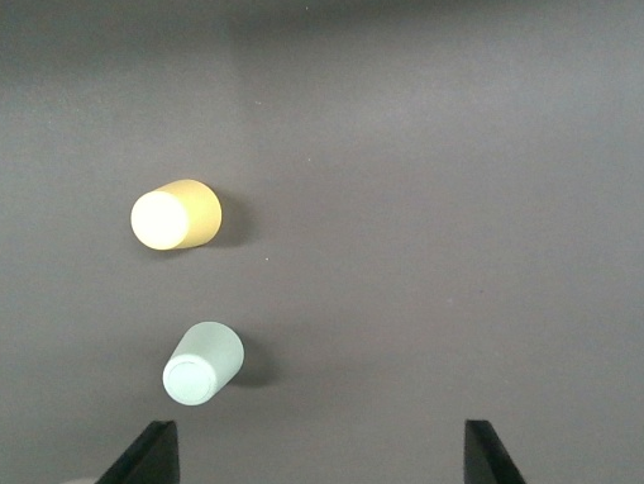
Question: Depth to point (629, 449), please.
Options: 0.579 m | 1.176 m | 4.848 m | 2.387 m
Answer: 0.579 m

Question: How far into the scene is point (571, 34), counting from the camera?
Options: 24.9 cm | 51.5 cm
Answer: 51.5 cm

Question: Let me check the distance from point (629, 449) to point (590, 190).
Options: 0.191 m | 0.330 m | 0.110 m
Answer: 0.330 m

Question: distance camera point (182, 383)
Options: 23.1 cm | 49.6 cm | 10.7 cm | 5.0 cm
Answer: 49.6 cm

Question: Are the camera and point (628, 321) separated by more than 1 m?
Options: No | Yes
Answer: No

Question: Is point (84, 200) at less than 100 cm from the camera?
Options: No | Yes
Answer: Yes

